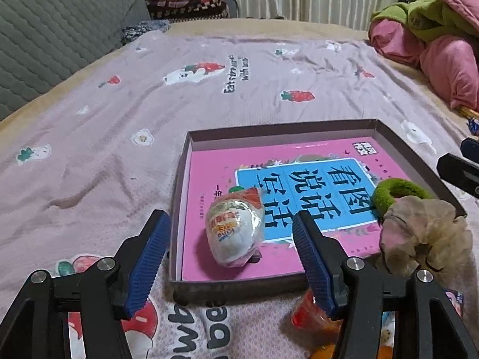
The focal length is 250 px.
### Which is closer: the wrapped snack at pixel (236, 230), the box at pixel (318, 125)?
The wrapped snack sits closer.

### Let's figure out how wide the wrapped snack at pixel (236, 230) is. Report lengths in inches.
I'd put it at 1.8 inches.

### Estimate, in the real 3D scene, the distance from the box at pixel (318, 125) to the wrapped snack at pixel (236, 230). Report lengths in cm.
The distance is about 23.6 centimetres.

